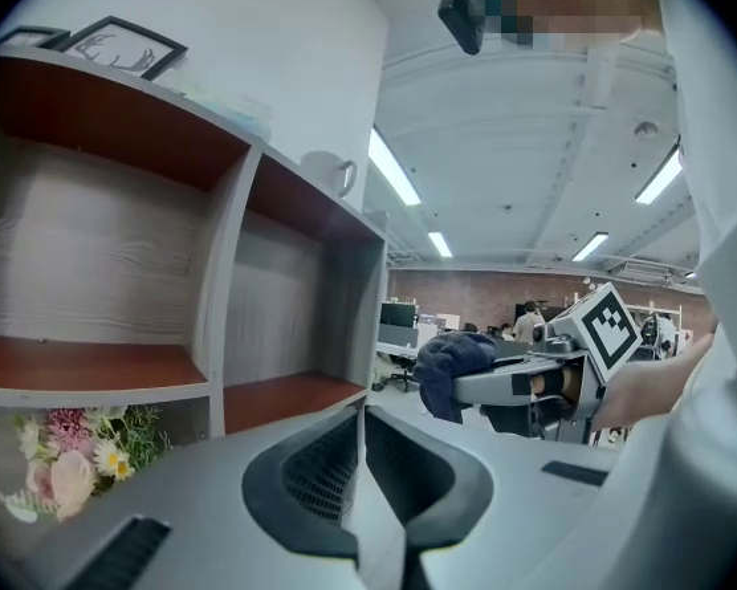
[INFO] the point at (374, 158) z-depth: 1.60 meters
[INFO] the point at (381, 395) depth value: 2.69 meters
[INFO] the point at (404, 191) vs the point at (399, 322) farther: the point at (399, 322)
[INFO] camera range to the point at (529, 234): 3.14 meters
